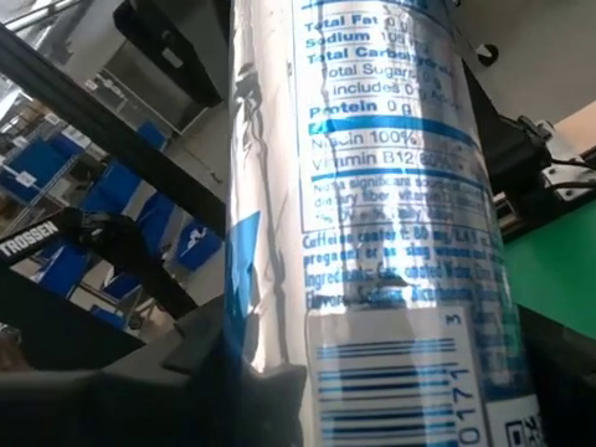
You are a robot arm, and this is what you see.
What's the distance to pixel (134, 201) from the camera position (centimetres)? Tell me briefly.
Pixel (134, 201) appears at a camera distance of 408.4 centimetres.

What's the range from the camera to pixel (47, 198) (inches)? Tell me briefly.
Pixel (47, 198) sits 131.2 inches from the camera.

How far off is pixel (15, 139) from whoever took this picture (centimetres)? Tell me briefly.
Seen from the camera, pixel (15, 139) lies at a depth of 329.1 centimetres.

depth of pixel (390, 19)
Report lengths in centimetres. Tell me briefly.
Pixel (390, 19) appears at a camera distance of 8.1 centimetres.

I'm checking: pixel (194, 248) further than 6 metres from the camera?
No

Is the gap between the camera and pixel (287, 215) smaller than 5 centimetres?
No

